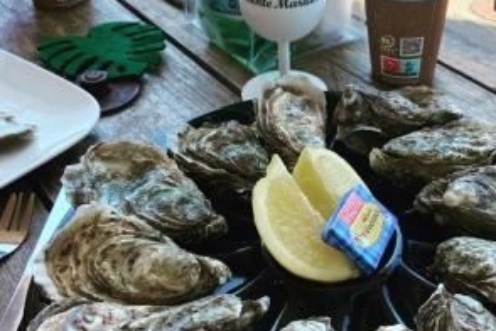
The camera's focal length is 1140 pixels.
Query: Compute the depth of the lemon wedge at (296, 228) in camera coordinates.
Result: ~53.2 centimetres.
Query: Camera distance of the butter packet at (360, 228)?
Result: ~51.9 centimetres.
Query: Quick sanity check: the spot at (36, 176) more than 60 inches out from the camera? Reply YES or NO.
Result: NO.
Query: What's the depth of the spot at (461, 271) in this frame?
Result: ~51.7 centimetres.
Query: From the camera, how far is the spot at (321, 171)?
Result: ~55.3 centimetres.
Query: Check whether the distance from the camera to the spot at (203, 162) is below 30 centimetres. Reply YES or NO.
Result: NO.
